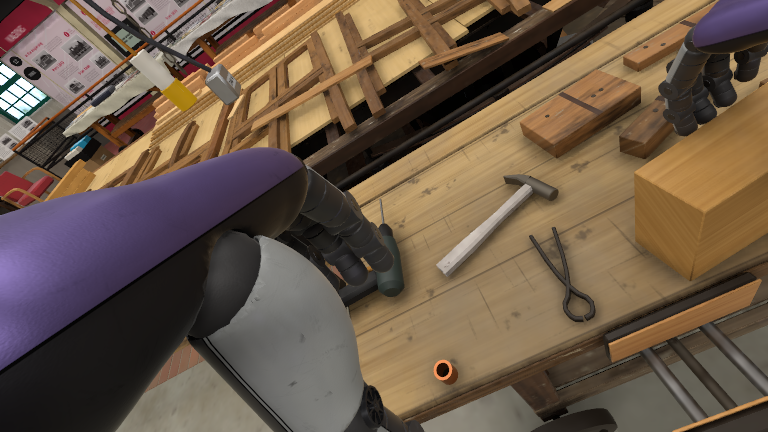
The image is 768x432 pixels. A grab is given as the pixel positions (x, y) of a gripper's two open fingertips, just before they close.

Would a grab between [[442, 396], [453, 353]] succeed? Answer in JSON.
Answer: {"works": true}

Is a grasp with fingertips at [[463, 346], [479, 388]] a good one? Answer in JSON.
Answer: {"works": false, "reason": "misses"}

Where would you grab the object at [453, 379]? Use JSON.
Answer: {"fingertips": [[439, 387], [456, 361]]}

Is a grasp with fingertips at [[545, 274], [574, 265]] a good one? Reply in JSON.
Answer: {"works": true}

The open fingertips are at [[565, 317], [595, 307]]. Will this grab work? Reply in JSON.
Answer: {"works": false, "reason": "off_balance"}

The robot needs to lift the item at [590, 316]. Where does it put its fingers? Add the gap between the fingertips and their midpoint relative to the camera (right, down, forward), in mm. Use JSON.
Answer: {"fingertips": [[547, 277], [575, 269]], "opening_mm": 48, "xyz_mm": [317, 103, 637]}

